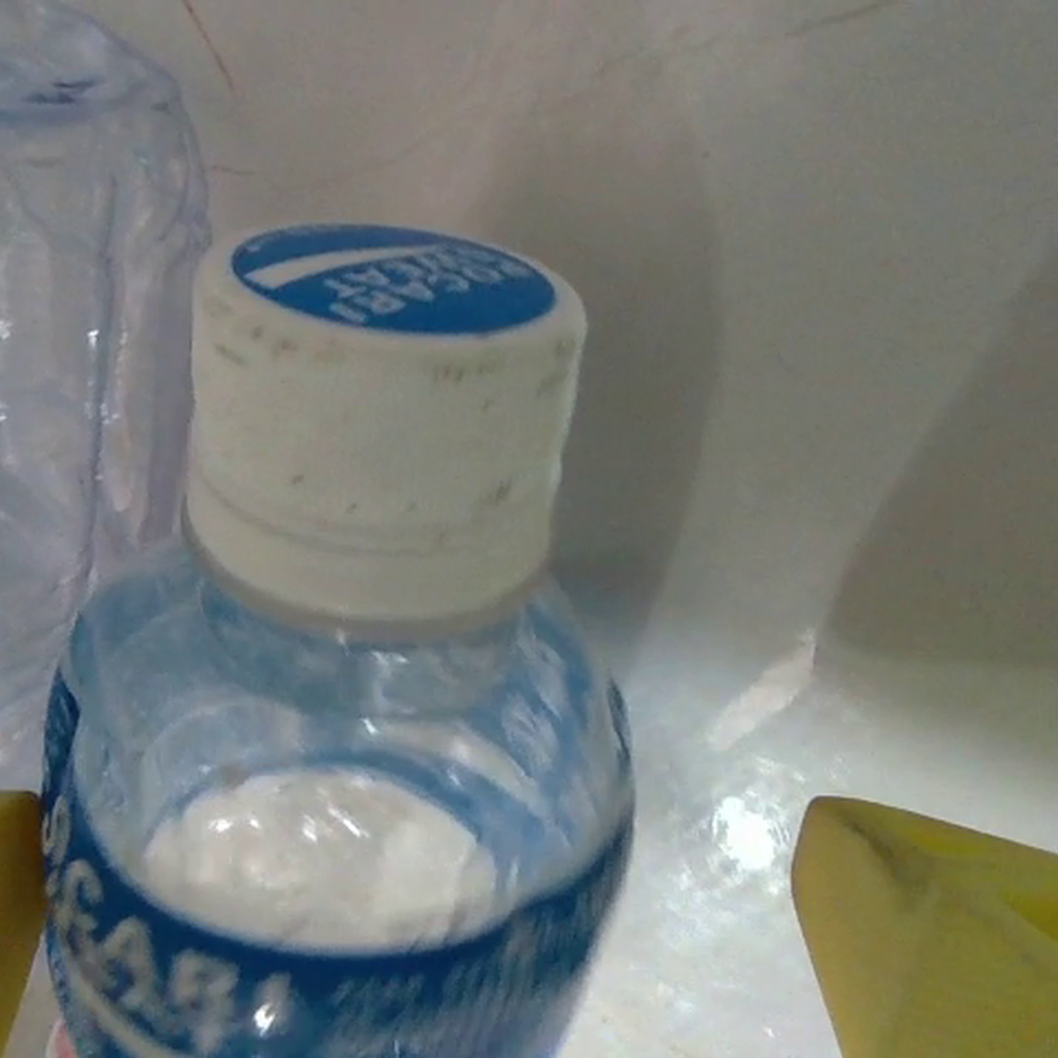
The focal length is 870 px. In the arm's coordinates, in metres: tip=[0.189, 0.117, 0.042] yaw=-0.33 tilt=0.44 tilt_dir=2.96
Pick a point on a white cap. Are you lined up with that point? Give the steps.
White cap: pixel (386, 369)
Going straight down, the gripper lands at: (517, 680)
Gap right in the image ≈ -0.003 m
Gap up in the image ≈ 0.053 m
Image right, in the arm's axes = (cos(yaw), sin(yaw)) = (cos(-0.33), sin(-0.33)) = (0.946, -0.324)
Image up, in the arm's axes = (-sin(yaw), cos(yaw)) = (0.324, 0.946)
Move = gap right × image right + gap up × image up = -0.003 × (0.946, -0.324) + 0.053 × (0.324, 0.946) = (0.014, 0.051) m
Goal = tip + move = (0.189, 0.117) + (0.014, 0.051) = (0.203, 0.168) m
Distance to move = √(0.014² + 0.051²) = 0.053 m
Lined up (within 0.02 m)? 0.053 ≥ 0.02, so no
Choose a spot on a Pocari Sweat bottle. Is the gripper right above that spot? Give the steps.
Pocari Sweat bottle: pixel (338, 827)
Going straight down, the gripper lands at: (517, 680)
Gap right in the image ≈ -0.001 m
Gap up in the image ≈ 0.019 m (measured parallel to the ground, though from here the point appears below the landing spot)
Image right, in the arm's axes = (cos(yaw), sin(yaw)) = (cos(-0.33), sin(-0.33)) = (0.946, -0.324)
Image up, in the arm's axes = (-sin(yaw), cos(yaw)) = (0.324, 0.946)
Move = gap right × image right + gap up × image up = -0.001 × (0.946, -0.324) + 0.019 × (0.324, 0.946) = (0.005, 0.018) m
Goal = tip + move = (0.189, 0.117) + (0.005, 0.018) = (0.194, 0.135) m
Distance to move = √(0.005² + 0.018²) = 0.019 m
Lined up (within 0.02 m)? 0.019 < 0.02, so yes
